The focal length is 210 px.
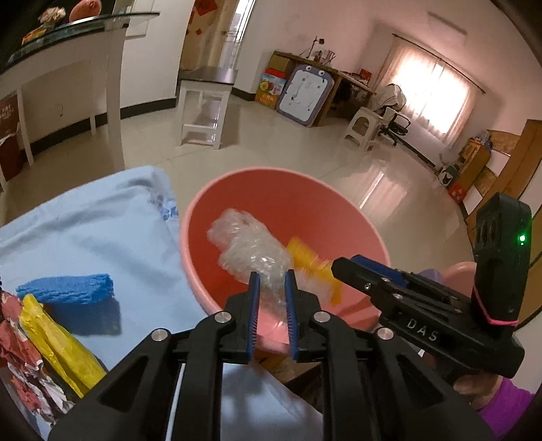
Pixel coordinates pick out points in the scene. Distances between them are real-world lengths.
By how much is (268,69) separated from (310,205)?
254.5 centimetres

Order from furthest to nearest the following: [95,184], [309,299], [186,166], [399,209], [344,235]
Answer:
[399,209]
[186,166]
[344,235]
[95,184]
[309,299]

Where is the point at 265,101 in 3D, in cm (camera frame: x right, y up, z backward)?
(-7.1, 150.1, -226.3)

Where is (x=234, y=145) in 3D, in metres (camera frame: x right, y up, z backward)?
(-0.256, 0.549, -1.376)

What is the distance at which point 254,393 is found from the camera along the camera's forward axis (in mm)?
108

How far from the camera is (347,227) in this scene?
0.885ft

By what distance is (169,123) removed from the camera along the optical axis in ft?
4.55

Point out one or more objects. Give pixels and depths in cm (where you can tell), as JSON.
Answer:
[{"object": "blue sponge", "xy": [68, 288]}, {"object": "pink basin", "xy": [271, 170]}, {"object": "blurred yellow wrapper", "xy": [305, 261]}, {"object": "white stool", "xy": [203, 109], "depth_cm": 170.5}, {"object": "light blue cloth", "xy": [85, 231]}, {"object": "yellow bag", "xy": [61, 343]}]

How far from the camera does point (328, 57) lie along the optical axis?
250.6cm

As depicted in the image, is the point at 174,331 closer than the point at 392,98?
Yes

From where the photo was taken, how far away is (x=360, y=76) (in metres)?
3.40

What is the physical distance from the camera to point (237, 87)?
7.494 feet

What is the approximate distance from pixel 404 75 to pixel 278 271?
17.310 ft

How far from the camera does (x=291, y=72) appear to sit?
1997 mm

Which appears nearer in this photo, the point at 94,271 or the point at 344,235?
the point at 94,271

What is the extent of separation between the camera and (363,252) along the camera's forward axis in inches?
9.44

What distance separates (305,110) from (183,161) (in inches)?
61.90

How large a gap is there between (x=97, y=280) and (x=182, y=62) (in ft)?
11.02
